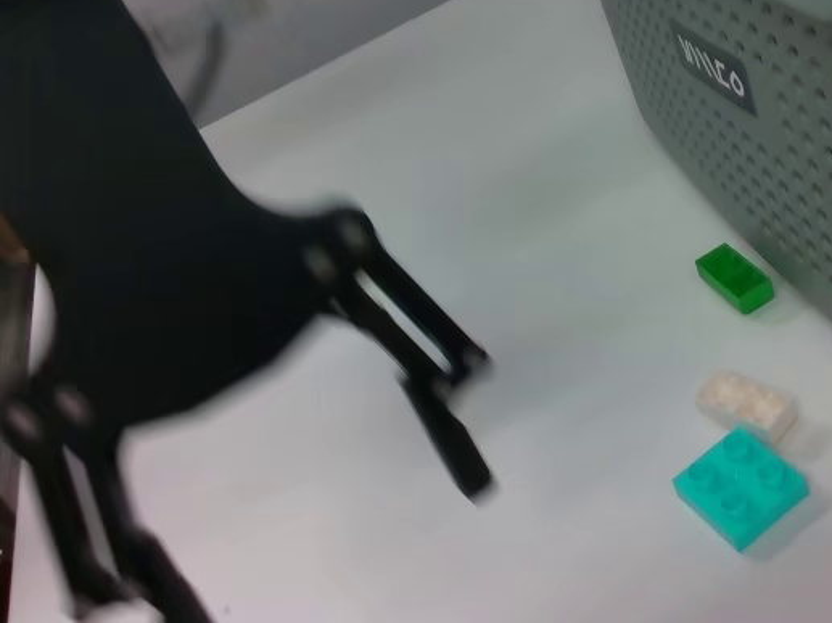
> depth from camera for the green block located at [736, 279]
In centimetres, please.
38.7 centimetres
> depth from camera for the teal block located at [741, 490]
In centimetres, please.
31.8 centimetres
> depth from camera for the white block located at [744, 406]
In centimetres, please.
34.5 centimetres
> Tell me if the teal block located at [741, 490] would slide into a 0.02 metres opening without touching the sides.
no
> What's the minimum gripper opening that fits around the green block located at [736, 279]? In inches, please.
0.7 inches
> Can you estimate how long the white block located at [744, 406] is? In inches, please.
1.4 inches
